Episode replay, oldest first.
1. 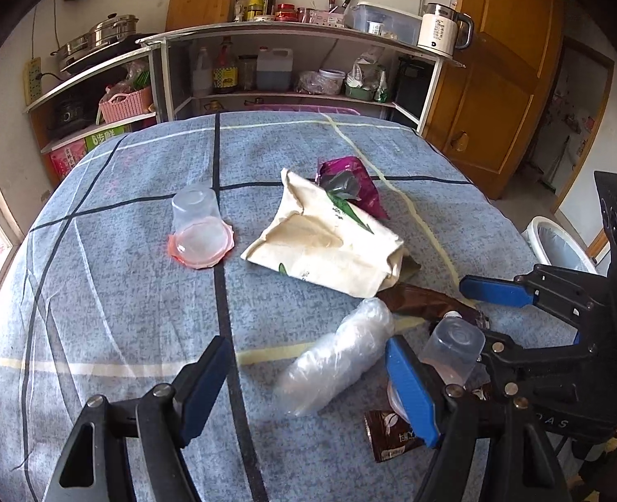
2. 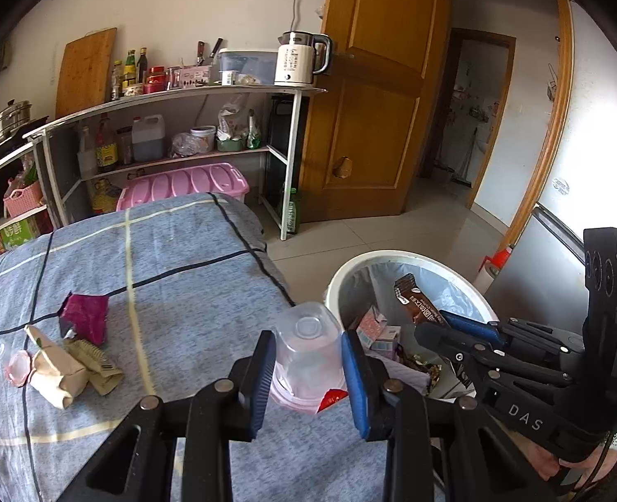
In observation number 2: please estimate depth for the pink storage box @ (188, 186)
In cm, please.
That's 89.2 centimetres.
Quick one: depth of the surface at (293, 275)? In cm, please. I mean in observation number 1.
Somewhere near 14.2 centimetres.
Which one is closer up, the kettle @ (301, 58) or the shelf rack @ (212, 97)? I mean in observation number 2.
The kettle, I think.
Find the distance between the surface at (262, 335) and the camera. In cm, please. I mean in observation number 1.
Depth: 12.6 centimetres.
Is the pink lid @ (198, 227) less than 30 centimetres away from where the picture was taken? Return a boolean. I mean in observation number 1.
true
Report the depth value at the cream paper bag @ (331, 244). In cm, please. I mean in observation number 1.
Around 14.6 centimetres.
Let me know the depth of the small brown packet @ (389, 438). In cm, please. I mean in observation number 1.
That's 8.7 centimetres.
